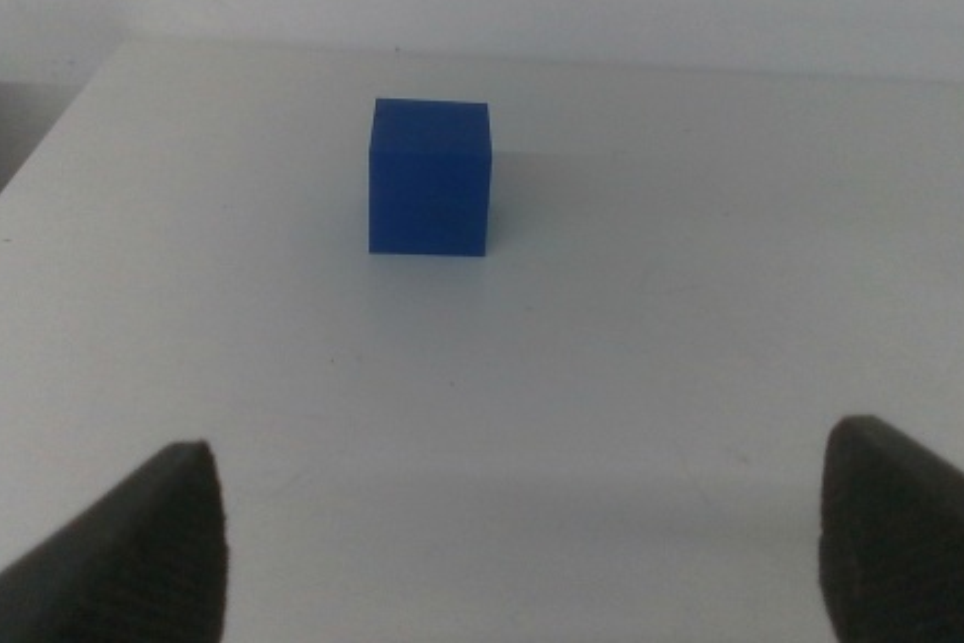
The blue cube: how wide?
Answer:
~2.0 in.
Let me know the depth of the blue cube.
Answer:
~16.3 in.
